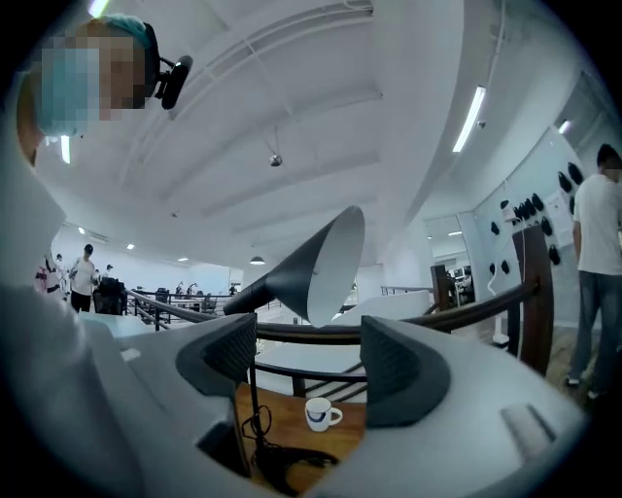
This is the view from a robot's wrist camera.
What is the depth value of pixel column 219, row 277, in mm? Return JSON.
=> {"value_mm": 5796}
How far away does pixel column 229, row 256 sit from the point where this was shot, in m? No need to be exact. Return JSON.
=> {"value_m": 5.45}
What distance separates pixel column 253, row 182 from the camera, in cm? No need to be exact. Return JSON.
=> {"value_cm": 319}
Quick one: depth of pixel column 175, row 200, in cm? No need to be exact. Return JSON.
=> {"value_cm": 318}
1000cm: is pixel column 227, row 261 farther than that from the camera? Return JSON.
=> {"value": false}
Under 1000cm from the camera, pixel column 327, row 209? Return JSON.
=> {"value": true}
